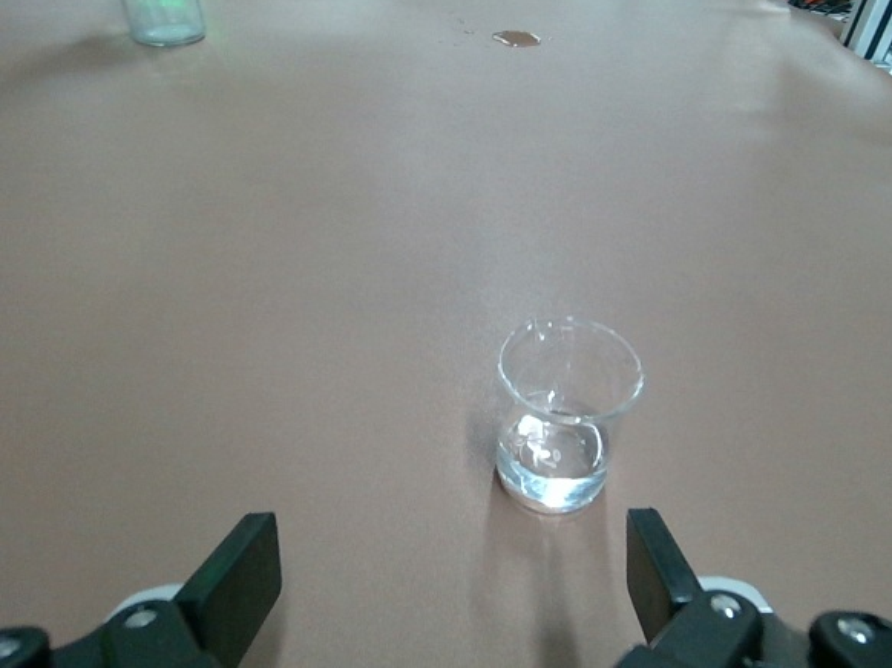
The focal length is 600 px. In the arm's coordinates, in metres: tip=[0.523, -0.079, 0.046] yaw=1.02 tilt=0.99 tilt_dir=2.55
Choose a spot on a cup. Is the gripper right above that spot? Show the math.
Cup: at (570, 373)
Where the gripper would land: (451, 603)
Gap right in the picture ≈ 0.046 m
Gap up in the picture ≈ 0.083 m
Picture right, in the arm's axes = (cos(yaw), sin(yaw)) = (cos(1.02), sin(1.02)) = (0.523, 0.852)
Picture up, in the arm's axes = (-sin(yaw), cos(yaw)) = (-0.852, 0.523)
Move = gap right × picture right + gap up × picture up = 0.046 × (0.523, 0.852) + 0.083 × (-0.852, 0.523) = (-0.047, 0.083) m
New position = tip + move = (0.523, -0.079) + (-0.047, 0.083) = (0.476, 0.004) m
Distance to move = √((-0.047)² + 0.083²) = 0.095 m
Lined up (within 0.02 m)? 0.095 ≥ 0.02, so no
